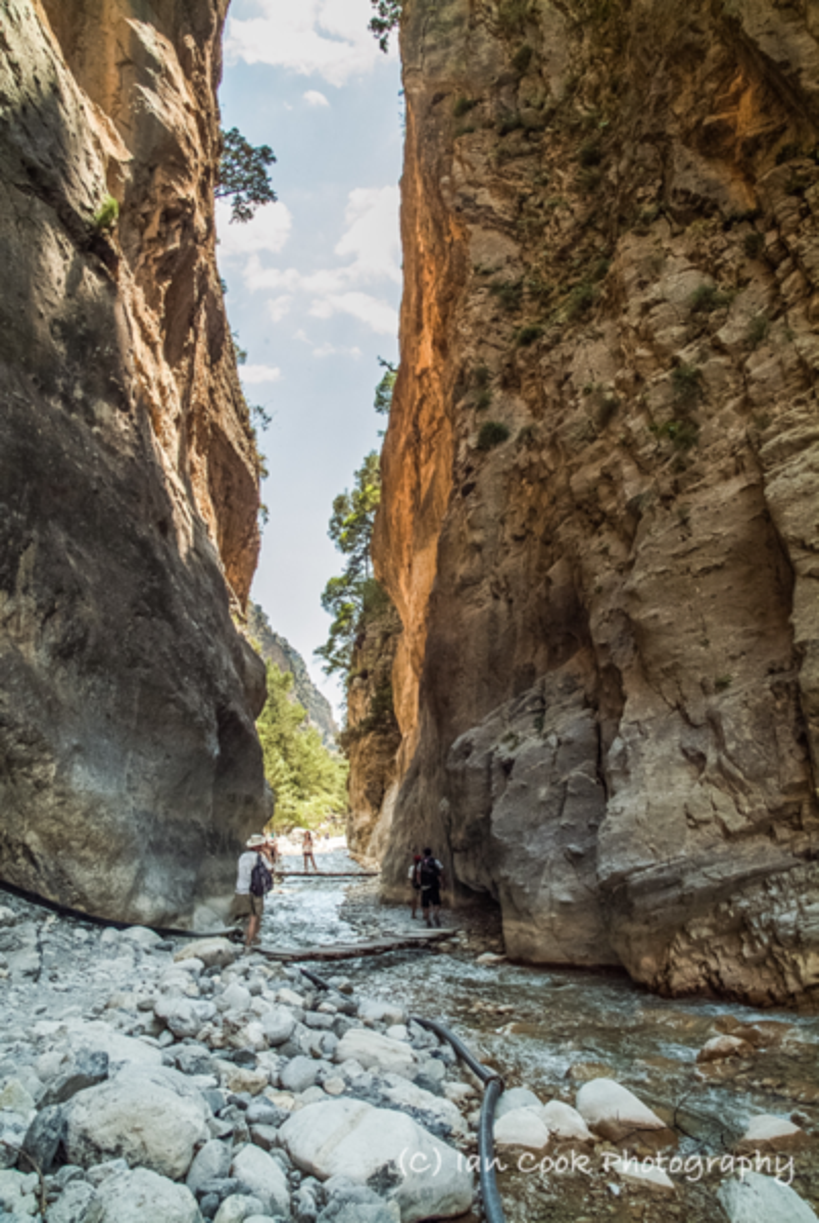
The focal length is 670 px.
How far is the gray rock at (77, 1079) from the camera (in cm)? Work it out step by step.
Edge pixels: (38, 1101), (109, 1063)
Actual size ≈ 38.7 cm
Apparent size = √((109 - 38)² + (1101 - 1063)²) = 81 px
Depth = focal length × actual size / apparent size = 670 × 38.7 / 81 = 320.1 cm
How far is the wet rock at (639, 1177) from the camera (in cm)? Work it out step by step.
Edge pixels: (611, 1167), (673, 1182)
Actual size ≈ 31.1 cm
Apparent size = √((673 - 611)² + (1182 - 1167)²) = 64 px
Depth = focal length × actual size / apparent size = 670 × 31.1 / 64 = 325.6 cm
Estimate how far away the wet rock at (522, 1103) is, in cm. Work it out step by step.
Edge pixels: (495, 1111), (542, 1106)
Actual size ≈ 28.6 cm
Apparent size = √((542 - 495)² + (1111 - 1106)²) = 47 px
Depth = focal length × actual size / apparent size = 670 × 28.6 / 47 = 407.7 cm
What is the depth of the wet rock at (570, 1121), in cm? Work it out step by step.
Edge pixels: (543, 1105), (594, 1139)
Actual size ≈ 33.4 cm
Apparent size = √((594 - 543)² + (1139 - 1105)²) = 61 px
Depth = focal length × actual size / apparent size = 670 × 33.4 / 61 = 366.9 cm
